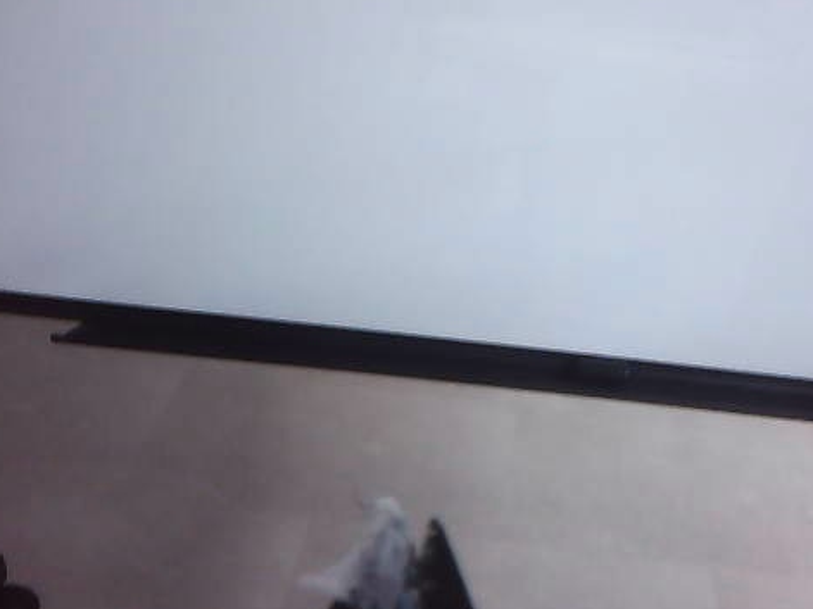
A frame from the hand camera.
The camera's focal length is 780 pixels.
How much more forward travel do the fingers need to be level with the whiteboard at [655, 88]?
A. 34 centimetres
B. 70 centimetres
C. 142 centimetres
D. 17 centimetres
A
From the wrist camera, does the whiteboard show up left or right of the gripper?
A. left
B. right
B
